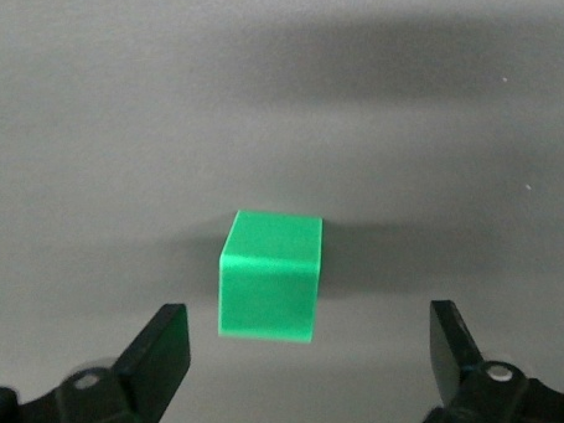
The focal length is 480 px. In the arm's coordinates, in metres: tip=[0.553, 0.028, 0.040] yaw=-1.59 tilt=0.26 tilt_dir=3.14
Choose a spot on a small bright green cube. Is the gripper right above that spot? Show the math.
Small bright green cube: at (269, 264)
Where the gripper would land: (312, 315)
Gap right in the picture ≈ -0.014 m
Gap up in the picture ≈ 0.021 m
Picture right, in the arm's axes = (cos(yaw), sin(yaw)) = (cos(-1.59), sin(-1.59)) = (-0.019, -1.000)
Picture up, in the arm's axes = (-sin(yaw), cos(yaw)) = (1.000, -0.019)
Move = gap right × picture right + gap up × picture up = -0.014 × (-0.019, -1.000) + 0.021 × (1.000, -0.019) = (0.021, 0.014) m
New position = tip + move = (0.553, 0.028) + (0.021, 0.014) = (0.574, 0.042) m
Length of the move = √(0.021² + 0.014²) = 0.025 m
Lined up (within 0.02 m)? 0.025 ≥ 0.02, so no
